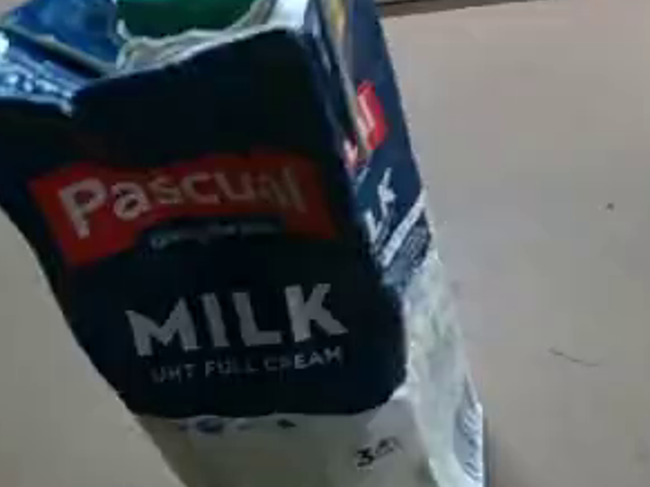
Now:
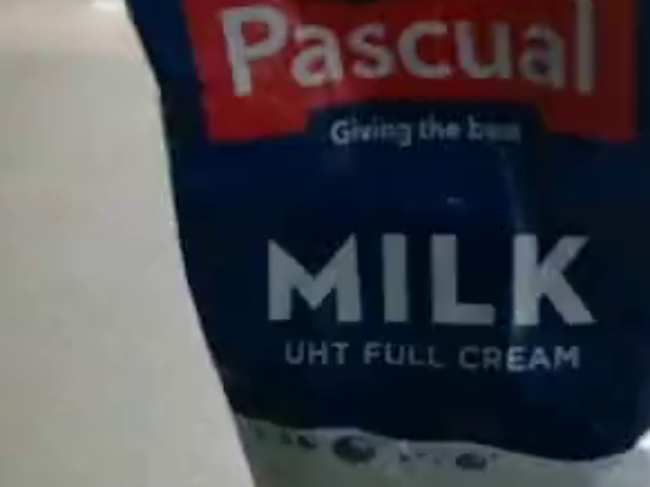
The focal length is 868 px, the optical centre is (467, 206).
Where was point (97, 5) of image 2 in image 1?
out of view
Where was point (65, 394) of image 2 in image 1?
out of view
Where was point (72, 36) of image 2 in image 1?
out of view
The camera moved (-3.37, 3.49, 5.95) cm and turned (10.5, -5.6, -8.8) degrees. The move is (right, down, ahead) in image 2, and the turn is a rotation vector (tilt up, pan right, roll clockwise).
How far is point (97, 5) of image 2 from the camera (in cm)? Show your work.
Match in image 1: out of view, so can't triangulate
Estimated depth ≈ 69.6 cm
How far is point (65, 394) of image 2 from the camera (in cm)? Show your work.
Match in image 1: out of view, so can't triangulate
Estimated depth ≈ 29.5 cm
